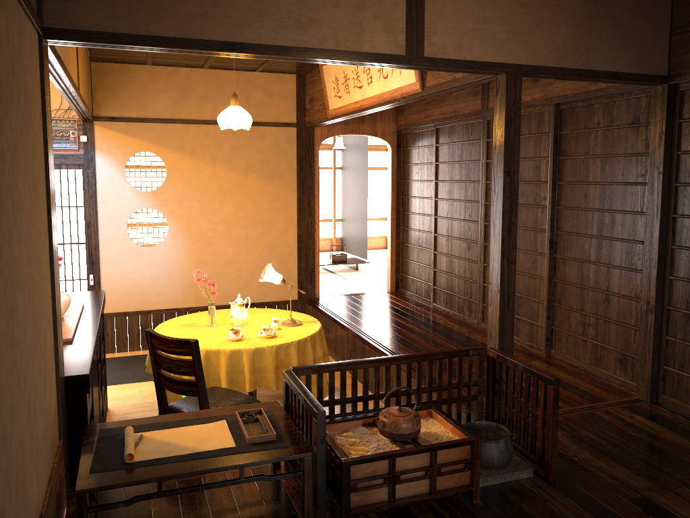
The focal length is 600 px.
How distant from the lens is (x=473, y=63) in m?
3.16

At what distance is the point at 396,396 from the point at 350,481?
78 centimetres

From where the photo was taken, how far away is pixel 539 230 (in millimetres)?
4824

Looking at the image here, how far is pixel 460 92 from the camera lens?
5.87 meters

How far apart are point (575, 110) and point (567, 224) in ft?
2.82

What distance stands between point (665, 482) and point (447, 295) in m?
3.54

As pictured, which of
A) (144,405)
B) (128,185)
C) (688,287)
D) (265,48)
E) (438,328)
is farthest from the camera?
(128,185)

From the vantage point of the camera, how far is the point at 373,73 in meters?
4.81

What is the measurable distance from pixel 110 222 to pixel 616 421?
5.05 m

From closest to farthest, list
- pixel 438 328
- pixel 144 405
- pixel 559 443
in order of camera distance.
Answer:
1. pixel 559 443
2. pixel 144 405
3. pixel 438 328

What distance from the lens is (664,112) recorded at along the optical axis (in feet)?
12.0

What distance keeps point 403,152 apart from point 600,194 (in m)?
3.27

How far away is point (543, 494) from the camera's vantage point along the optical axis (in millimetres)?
2727

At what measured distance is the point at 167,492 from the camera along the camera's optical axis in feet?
7.32

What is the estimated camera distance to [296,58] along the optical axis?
2854 mm

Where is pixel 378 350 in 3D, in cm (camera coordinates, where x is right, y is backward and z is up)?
(28, -505, -92)

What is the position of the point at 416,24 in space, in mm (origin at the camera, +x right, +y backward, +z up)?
(360, -3027, 1099)

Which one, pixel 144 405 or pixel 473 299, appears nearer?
pixel 144 405

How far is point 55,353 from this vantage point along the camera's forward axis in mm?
2536

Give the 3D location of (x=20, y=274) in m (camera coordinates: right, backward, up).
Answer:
(-0.98, -1.81, -0.10)

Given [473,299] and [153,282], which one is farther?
[153,282]

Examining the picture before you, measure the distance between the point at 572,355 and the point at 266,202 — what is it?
3.69 m

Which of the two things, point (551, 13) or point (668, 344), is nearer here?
point (551, 13)
